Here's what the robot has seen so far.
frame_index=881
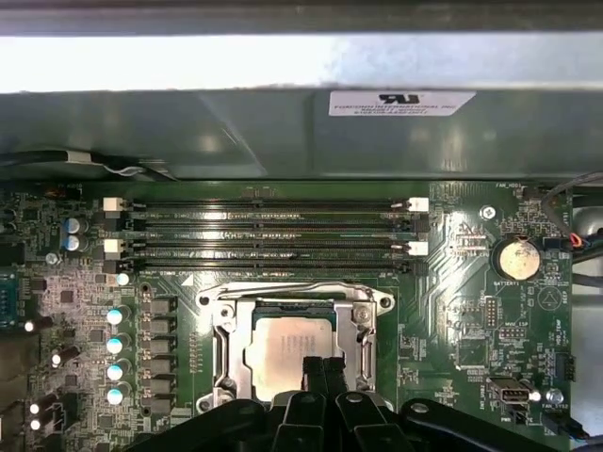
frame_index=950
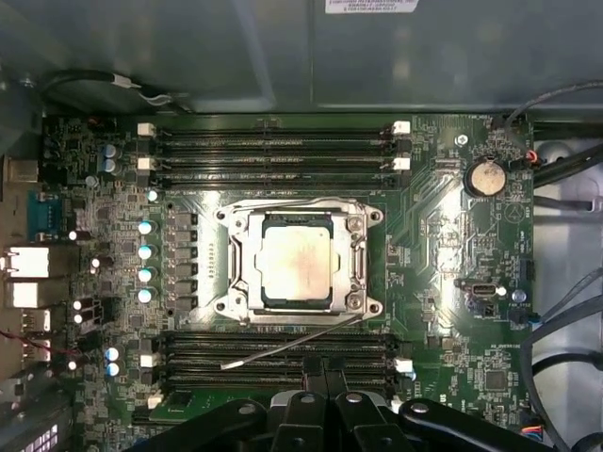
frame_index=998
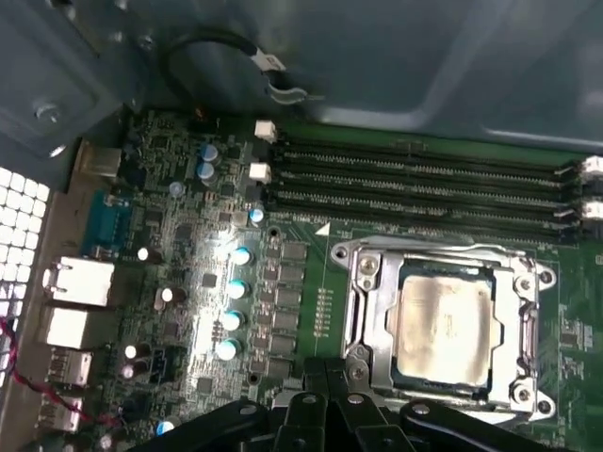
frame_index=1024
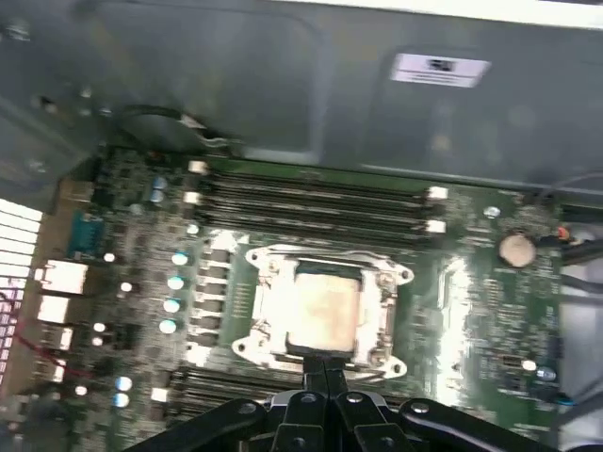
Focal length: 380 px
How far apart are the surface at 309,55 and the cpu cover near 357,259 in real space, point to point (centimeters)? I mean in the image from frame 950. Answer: Roughly 11.5 cm
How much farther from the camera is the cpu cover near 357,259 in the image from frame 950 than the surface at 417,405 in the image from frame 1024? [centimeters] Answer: 11.3 cm
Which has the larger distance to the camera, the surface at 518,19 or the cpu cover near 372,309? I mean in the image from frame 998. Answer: The cpu cover near 372,309
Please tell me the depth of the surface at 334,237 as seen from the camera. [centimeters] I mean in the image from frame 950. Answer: Roughly 22.2 cm
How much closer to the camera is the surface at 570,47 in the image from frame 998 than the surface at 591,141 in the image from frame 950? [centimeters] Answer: 12.0 cm
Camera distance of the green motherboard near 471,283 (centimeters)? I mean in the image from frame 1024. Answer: Roughly 23.0 cm
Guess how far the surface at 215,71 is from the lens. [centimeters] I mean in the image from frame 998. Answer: Roughly 15.3 cm
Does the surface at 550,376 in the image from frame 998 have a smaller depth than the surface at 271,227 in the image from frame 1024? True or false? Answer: True
